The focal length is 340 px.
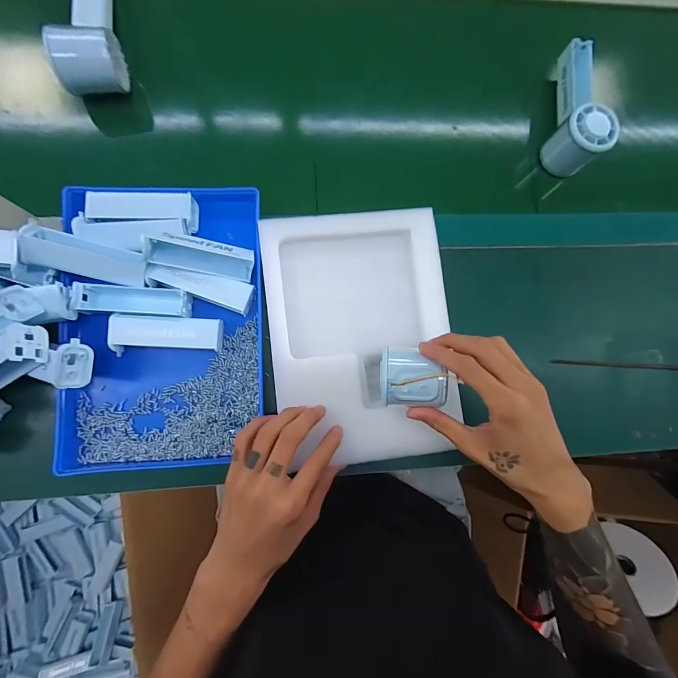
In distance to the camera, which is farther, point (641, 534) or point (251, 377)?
point (641, 534)

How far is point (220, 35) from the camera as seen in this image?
2.181 ft

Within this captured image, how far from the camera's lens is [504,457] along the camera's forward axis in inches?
10.89

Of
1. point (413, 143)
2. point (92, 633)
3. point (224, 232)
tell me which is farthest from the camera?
point (92, 633)

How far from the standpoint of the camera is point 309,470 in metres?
0.296

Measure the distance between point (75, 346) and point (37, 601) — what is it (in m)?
0.811

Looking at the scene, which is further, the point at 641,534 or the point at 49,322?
the point at 641,534

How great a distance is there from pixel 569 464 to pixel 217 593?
1.015 ft

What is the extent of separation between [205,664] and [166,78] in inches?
35.03

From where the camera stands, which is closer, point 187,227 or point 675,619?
point 187,227

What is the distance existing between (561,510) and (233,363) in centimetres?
32.2

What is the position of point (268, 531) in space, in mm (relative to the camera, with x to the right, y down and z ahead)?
(-57, 155, 277)

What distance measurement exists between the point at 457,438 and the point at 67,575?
0.932 m

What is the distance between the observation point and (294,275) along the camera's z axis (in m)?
0.362

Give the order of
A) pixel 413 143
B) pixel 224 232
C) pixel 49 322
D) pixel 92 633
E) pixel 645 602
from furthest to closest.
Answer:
pixel 645 602, pixel 92 633, pixel 413 143, pixel 224 232, pixel 49 322

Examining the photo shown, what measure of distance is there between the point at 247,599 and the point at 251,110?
90.7 cm

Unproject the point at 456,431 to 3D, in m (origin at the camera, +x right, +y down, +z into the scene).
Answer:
(0.103, 0.082, 0.303)

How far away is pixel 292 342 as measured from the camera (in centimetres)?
35.8

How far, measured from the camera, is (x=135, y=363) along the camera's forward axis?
356mm

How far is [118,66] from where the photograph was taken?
0.367m

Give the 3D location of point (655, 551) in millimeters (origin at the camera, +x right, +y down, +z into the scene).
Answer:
(732, 491, 796)

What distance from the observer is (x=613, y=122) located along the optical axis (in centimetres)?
38.0

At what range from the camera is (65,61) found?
1.118 feet
